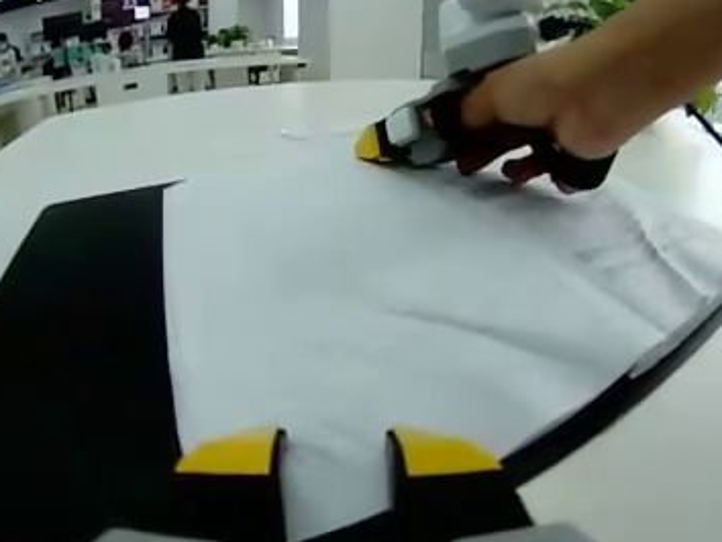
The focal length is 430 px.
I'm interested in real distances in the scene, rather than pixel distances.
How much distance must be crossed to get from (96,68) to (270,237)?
331.1cm

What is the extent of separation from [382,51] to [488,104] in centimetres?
280.5

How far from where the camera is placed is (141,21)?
12.440 feet

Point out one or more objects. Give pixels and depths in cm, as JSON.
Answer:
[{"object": "blank page", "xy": [374, 280], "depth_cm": 19.9}]

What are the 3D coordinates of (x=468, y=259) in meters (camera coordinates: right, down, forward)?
(0.054, -0.005, 0.212)

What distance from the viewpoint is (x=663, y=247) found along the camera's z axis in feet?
0.716

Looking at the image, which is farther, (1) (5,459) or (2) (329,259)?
(2) (329,259)

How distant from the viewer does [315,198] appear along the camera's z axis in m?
0.285

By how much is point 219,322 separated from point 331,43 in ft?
9.040

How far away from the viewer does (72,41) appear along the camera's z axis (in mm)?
3742

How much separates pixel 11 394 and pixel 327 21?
2842 millimetres

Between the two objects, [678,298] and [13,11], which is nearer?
[678,298]

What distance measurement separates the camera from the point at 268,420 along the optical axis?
0.425ft

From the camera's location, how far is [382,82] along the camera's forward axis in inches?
39.30

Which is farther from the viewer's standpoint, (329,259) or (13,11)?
(13,11)

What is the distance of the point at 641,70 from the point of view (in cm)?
16.6

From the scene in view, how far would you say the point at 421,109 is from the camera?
10.94 inches

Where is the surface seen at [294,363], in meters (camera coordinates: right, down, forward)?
(-0.024, 0.034, 0.153)
